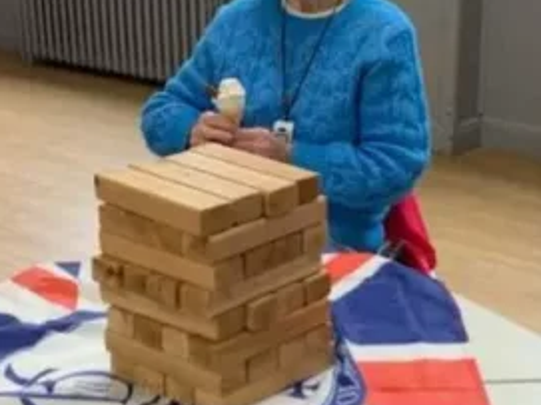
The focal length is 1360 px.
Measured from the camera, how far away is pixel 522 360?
161cm

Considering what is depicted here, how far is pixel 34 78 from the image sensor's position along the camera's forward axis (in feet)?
19.7

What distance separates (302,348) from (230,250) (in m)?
0.18

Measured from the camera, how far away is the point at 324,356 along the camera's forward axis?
61.8 inches

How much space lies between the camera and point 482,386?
60.8 inches

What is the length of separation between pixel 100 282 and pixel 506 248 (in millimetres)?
2362

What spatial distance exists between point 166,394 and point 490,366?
0.39 meters

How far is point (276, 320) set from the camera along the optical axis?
1.48 meters

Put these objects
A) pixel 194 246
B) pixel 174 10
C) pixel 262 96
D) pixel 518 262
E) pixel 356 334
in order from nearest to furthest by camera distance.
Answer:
pixel 194 246
pixel 356 334
pixel 262 96
pixel 518 262
pixel 174 10

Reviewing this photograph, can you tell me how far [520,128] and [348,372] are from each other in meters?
3.23

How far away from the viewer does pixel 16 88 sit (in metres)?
5.81

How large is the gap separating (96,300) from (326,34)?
781mm

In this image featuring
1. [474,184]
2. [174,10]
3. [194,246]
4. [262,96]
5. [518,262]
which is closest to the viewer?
[194,246]

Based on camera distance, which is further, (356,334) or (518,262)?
(518,262)

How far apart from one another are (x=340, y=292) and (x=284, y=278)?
334 millimetres

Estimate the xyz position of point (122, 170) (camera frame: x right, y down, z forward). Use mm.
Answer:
(-167, -36, 1551)

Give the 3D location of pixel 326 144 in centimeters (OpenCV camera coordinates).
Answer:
(10, -10, 235)

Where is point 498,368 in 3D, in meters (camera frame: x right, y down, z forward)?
(0.27, 0.20, 1.59)

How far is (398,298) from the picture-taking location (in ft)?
5.89

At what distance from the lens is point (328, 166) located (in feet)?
7.48

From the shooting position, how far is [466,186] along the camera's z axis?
435 cm

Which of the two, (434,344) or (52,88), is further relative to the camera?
(52,88)
